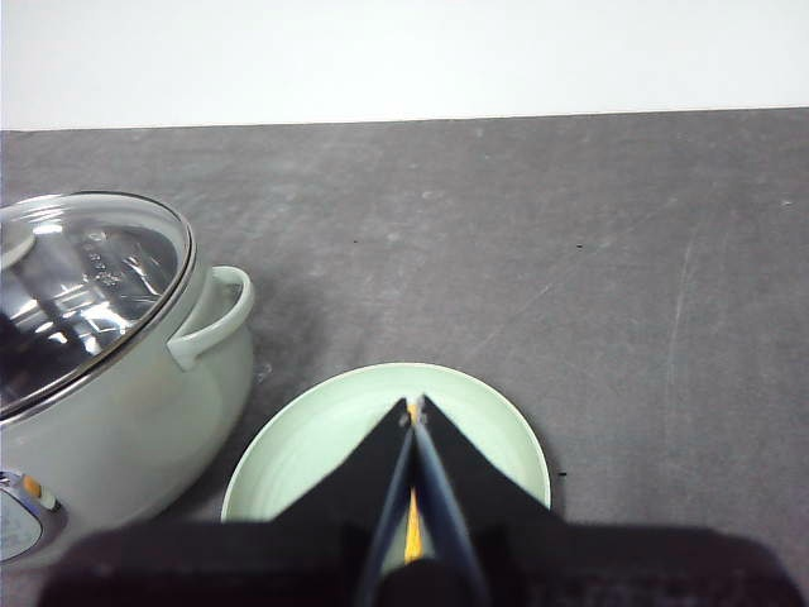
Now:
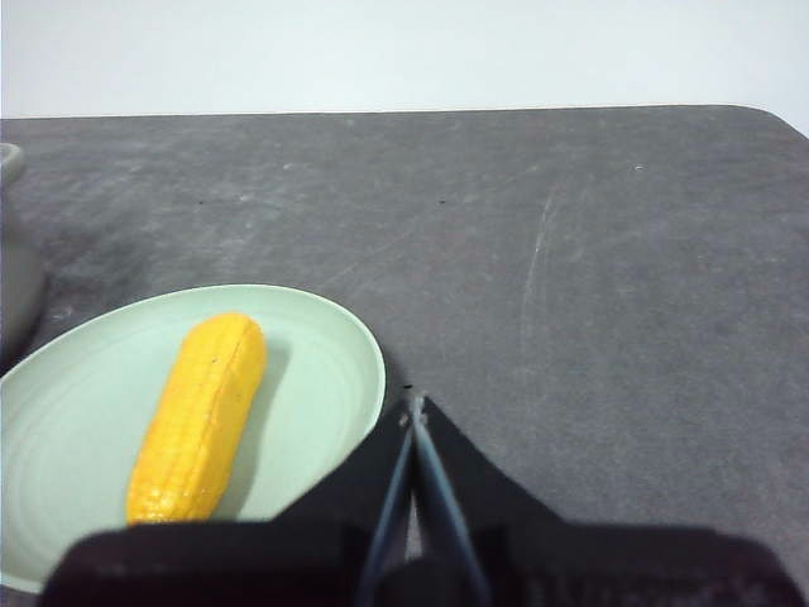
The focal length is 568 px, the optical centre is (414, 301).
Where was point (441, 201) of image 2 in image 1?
[578, 246]
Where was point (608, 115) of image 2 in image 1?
[753, 122]
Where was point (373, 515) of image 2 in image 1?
on the gripper
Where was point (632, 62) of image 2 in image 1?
[783, 64]
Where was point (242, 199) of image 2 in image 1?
[390, 238]
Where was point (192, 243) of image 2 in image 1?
[355, 293]
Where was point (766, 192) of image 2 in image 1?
out of view
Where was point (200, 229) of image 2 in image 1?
[359, 275]
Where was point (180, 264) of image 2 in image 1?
[349, 318]
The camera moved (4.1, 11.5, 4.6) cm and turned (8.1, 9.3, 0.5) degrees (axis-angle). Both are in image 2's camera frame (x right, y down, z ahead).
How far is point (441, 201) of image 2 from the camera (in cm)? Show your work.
In image 1: (578, 246)
Lens distortion: small
With the camera's turn undone = (578, 246) rotated by (-8.1, -9.3, -0.5) degrees = (481, 326)
Disparity in y = 326 − 201 = 125 px
Pixels from centre = 326 − 301 = 25 px
Depth = (focal length × move down − pixels from centre × move ahead) / disparity = (568 × 11.5 − 25 × 4.6) / 125 = (6532 − 115) / 125 = 6417 / 125 = 51.3 cm
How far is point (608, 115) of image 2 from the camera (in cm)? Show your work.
In image 1: (753, 122)
Lens distortion: small
With the camera's turn undone = (753, 122) rotated by (-8.1, -9.3, -0.5) degrees = (629, 215)
Disparity in y = 215 − 115 = 100 px
Pixels from centre = 215 − 301 = -86 px
Depth = (focal length × move down − pixels from centre × move ahead) / disparity = (568 × 11.5 − (-86) × 4.6) / 100 = (6532 − (-395.6)) / 100 = 6927.6 / 100 = 69.3 cm
